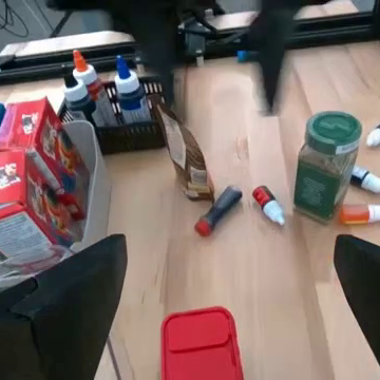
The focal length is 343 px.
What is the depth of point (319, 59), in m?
0.56
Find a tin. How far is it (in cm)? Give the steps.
Location: (200, 340)
Endpoints: (161, 343), (237, 343)
Size in pixels = 237 − 161 = 76 px
Actual size ≈ 4.8 cm
Depth = focal length × actual size ÷ size in pixels = 343 × 4.8 ÷ 76 = 21.7 cm
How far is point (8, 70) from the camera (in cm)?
66.9
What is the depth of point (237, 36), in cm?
59.1
